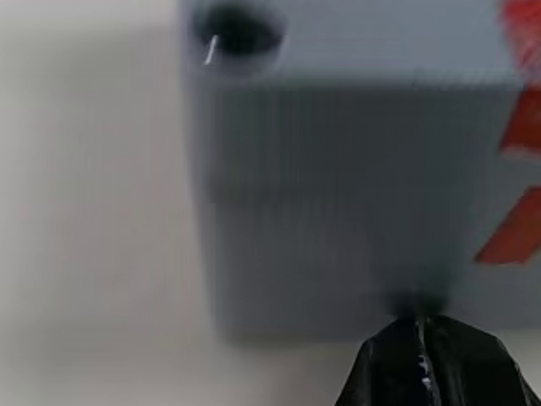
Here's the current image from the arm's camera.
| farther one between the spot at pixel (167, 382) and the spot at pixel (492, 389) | The spot at pixel (167, 382). |
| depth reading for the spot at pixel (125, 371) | 0.099m. |
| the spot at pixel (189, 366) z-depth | 0.099m. |
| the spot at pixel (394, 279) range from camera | 0.082m. |
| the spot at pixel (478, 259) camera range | 0.079m. |
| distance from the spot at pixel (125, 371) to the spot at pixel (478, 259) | 0.052m. |
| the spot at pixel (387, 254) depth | 0.077m. |
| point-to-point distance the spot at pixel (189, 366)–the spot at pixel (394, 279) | 0.034m. |
